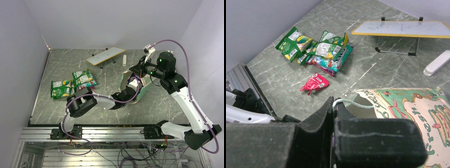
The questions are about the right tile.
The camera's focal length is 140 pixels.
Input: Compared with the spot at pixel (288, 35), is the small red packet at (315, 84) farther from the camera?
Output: No.
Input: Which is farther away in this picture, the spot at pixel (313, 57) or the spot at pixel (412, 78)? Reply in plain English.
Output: Of the two, the spot at pixel (313, 57) and the spot at pixel (412, 78), the farther is the spot at pixel (313, 57).
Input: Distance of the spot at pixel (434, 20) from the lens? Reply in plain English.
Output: The image puts the spot at pixel (434, 20) at a depth of 536 mm.
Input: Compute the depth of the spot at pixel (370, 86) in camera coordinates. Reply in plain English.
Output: The spot at pixel (370, 86) appears at a camera distance of 507 mm.
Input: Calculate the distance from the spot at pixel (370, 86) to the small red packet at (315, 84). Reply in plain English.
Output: As the crow flies, the spot at pixel (370, 86) to the small red packet at (315, 84) is 214 mm.
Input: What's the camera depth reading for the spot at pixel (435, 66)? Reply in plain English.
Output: By my estimate, the spot at pixel (435, 66) is 443 mm from the camera.
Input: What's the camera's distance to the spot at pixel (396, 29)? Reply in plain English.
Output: Measured from the camera, the spot at pixel (396, 29) is 450 mm away.
